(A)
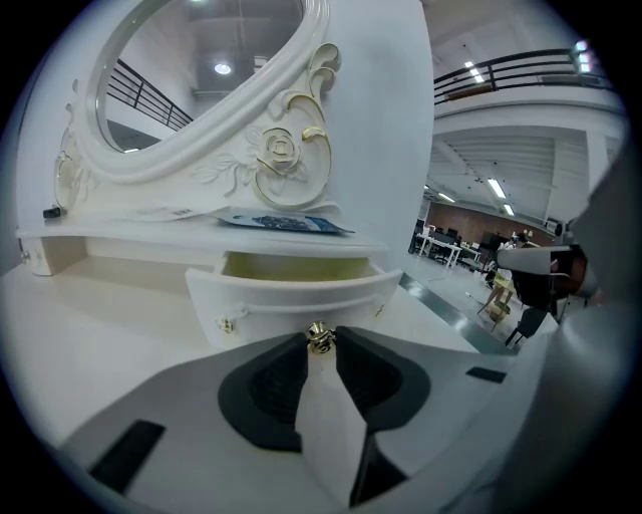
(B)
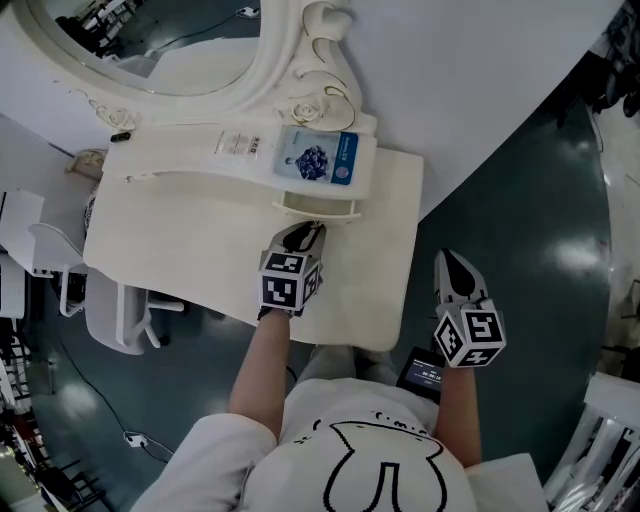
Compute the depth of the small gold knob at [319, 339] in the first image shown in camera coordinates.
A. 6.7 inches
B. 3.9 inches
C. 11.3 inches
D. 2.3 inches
B
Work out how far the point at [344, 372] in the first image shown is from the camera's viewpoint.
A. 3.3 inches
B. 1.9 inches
A
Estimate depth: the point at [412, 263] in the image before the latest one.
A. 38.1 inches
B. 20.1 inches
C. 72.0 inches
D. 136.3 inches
D
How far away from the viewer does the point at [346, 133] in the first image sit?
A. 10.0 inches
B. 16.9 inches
A
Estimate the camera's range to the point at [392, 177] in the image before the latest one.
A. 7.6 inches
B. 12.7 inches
B
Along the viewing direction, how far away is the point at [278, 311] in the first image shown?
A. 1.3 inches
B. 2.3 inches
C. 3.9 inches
C
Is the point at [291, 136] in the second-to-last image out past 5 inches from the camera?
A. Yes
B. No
A
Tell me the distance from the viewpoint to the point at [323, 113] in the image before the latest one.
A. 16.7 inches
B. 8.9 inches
B
